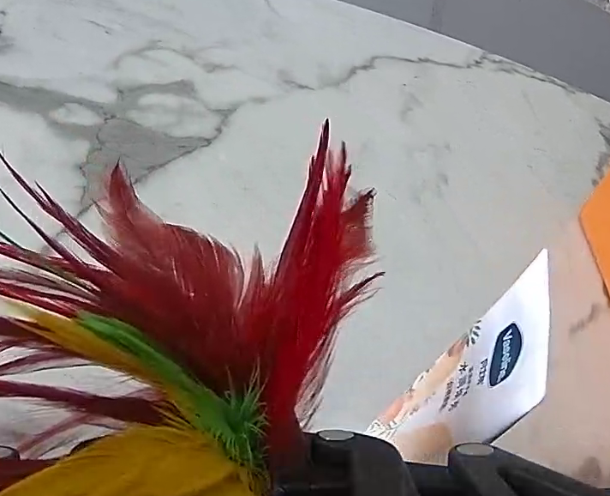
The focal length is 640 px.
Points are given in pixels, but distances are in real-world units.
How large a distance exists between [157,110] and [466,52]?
339mm

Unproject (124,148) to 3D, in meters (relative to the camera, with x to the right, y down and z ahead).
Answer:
(-0.093, -0.052, 0.321)

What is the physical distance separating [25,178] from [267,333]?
0.691 ft

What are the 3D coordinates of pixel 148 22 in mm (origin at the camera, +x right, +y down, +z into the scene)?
(-107, -158, 419)

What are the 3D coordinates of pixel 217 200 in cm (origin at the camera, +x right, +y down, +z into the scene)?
(-4.4, -2.4, 31.7)

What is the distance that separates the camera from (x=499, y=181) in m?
0.425

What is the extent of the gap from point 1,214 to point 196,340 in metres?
0.188

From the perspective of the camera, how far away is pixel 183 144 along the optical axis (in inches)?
13.32

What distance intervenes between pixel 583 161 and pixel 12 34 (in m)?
0.447

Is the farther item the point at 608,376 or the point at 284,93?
the point at 284,93

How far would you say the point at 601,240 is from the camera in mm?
399

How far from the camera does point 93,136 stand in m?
0.320

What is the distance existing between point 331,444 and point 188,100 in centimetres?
29.6

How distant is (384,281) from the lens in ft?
1.042

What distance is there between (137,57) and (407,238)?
0.200 m

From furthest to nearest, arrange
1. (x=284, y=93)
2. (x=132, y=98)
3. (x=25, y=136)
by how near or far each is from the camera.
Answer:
1. (x=284, y=93)
2. (x=132, y=98)
3. (x=25, y=136)

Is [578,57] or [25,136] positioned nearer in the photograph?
[25,136]

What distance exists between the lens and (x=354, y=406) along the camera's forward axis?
0.260 metres

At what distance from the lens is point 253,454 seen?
0.108 metres

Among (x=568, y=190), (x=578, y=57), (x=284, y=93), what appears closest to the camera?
(x=284, y=93)

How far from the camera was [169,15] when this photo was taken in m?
0.436

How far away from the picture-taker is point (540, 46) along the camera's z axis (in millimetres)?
1537
